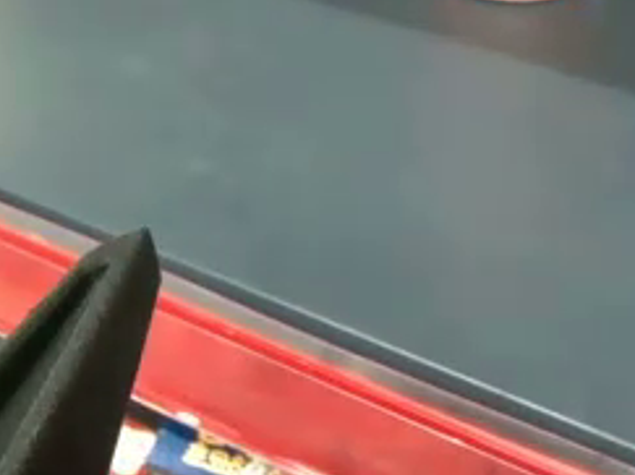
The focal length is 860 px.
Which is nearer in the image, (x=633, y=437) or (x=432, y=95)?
(x=633, y=437)

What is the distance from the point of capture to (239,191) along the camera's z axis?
0.868 feet

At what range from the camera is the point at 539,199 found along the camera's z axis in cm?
25.3

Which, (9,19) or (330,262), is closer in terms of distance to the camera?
(330,262)

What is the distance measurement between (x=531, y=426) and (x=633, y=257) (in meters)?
0.07

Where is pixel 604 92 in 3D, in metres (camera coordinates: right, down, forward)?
(0.097, -0.049, 0.282)

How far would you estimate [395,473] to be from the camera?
0.22 m

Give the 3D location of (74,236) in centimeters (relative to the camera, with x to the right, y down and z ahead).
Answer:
(-7.0, 0.0, 26.2)

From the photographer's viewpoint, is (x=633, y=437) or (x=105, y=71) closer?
(x=633, y=437)

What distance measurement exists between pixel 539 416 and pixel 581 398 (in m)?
0.01

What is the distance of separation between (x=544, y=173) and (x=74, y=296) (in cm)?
18.1

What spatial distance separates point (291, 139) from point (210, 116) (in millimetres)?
29

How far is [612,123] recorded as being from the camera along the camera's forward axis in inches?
10.72

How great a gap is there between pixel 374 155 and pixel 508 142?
4.3 cm

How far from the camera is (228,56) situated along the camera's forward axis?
1.005 ft

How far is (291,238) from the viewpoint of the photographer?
0.824 ft

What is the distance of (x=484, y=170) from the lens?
0.26 m

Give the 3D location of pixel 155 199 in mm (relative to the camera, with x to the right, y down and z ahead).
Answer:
(-47, -11, 265)

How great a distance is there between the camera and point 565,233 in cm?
24.4

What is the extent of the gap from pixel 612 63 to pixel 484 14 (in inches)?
2.03

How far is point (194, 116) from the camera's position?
11.34 inches
